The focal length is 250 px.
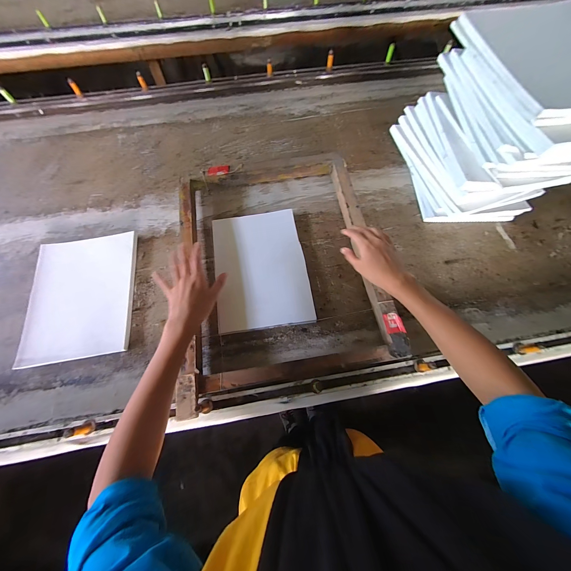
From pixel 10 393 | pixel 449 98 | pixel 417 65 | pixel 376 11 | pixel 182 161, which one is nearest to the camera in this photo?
pixel 10 393

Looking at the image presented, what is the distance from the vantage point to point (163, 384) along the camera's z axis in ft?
1.116

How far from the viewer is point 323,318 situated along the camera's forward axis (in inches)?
20.29

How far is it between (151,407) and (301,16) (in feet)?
4.385

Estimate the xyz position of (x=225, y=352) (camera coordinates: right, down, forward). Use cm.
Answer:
(-11.7, 13.0, 48.4)

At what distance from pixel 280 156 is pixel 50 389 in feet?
2.389

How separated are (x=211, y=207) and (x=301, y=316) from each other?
355mm

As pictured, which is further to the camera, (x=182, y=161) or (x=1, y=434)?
(x=182, y=161)

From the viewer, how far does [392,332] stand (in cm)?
45.6

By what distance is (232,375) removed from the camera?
428 mm

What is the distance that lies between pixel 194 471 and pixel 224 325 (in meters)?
1.043

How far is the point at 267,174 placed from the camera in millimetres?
621

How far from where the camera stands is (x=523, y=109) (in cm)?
35.9

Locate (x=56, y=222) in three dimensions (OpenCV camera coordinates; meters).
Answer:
(-0.558, -0.153, 0.607)

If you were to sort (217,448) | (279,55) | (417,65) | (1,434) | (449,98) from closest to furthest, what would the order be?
(1,434) < (449,98) < (417,65) < (217,448) < (279,55)

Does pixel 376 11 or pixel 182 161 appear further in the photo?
pixel 376 11

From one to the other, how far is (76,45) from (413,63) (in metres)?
1.191

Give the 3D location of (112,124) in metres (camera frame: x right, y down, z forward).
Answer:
(-0.505, -0.469, 0.724)

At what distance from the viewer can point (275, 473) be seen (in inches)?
17.21

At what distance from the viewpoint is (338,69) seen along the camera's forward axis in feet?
2.544

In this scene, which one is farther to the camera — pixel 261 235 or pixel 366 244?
pixel 261 235

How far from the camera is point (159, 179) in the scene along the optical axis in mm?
653

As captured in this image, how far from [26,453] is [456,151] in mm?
945
